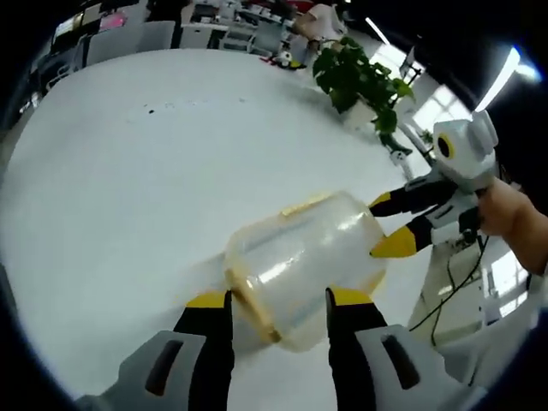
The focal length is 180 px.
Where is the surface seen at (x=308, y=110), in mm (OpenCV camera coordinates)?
(90, -284, 486)

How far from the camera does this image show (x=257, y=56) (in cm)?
71.3

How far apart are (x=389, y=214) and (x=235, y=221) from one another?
19.7 centimetres

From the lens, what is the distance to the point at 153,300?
0.13m

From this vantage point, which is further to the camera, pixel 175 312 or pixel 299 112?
pixel 299 112

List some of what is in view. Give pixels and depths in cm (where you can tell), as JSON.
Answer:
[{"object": "plant", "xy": [360, 77], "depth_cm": 37.9}, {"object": "container", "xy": [304, 261]}, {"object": "desk", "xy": [129, 180], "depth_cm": 17.3}]

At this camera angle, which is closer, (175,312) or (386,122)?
(175,312)

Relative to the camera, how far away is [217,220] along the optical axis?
204 millimetres

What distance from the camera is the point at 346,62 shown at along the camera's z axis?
0.38 metres

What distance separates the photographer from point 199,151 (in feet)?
0.80

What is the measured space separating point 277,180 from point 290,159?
0.06 m

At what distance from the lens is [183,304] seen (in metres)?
0.14

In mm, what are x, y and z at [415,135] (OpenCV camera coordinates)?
(2664, -1363, 2588)

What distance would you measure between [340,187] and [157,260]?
32.3cm

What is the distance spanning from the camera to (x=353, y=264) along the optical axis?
6.19 inches

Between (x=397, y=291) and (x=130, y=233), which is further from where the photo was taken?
(x=397, y=291)

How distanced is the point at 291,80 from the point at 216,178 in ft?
2.06

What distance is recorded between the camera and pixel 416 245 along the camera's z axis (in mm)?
132
